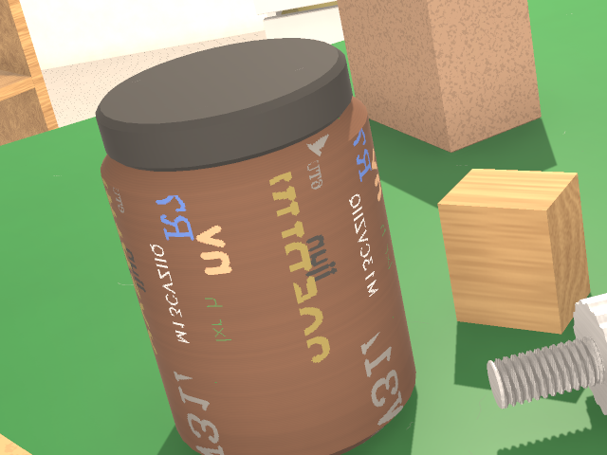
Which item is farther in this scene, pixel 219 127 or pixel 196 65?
pixel 196 65

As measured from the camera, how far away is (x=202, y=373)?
34.8 centimetres

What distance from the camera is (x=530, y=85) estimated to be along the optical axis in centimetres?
58.9

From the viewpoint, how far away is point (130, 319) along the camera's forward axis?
0.481 metres

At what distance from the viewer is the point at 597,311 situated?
0.339m

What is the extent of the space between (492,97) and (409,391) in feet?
0.809

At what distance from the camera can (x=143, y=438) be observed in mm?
396

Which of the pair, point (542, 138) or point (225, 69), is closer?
point (225, 69)

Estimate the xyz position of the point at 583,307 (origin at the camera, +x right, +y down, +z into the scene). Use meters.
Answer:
(0.087, 0.025, 0.349)

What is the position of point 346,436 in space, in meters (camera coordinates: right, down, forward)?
(0.014, 0.066, 0.355)

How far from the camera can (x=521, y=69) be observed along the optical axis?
0.583 m

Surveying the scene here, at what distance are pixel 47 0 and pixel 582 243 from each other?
11.771 feet

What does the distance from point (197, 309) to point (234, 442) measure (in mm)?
49

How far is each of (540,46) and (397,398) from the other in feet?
1.313

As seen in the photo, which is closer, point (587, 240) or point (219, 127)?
point (219, 127)

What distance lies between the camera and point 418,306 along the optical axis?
44.2 centimetres

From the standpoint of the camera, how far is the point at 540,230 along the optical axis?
388 mm
